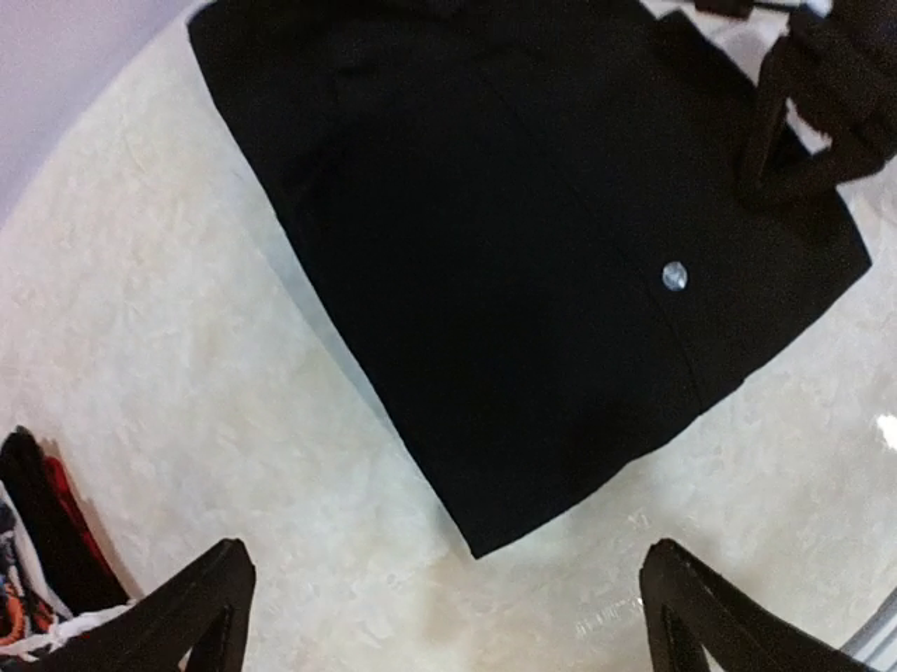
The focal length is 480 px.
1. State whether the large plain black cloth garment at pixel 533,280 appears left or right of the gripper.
right
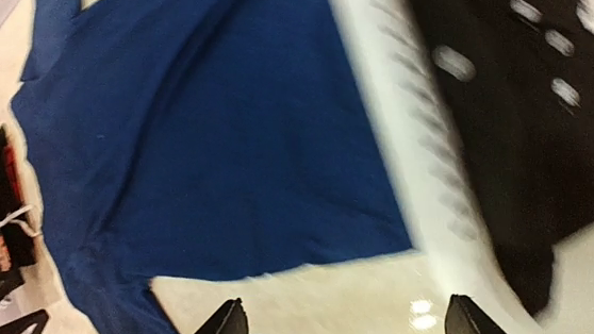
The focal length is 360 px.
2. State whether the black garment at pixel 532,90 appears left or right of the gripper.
right
